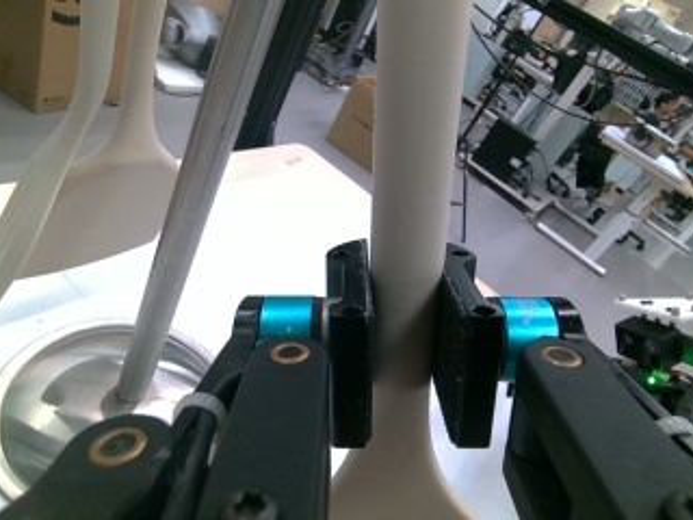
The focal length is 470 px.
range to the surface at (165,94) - 7 ft
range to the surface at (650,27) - 8 ft
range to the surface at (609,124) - 10 ft
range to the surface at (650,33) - 8 ft
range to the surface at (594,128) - 10 ft
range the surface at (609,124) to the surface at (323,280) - 10 ft
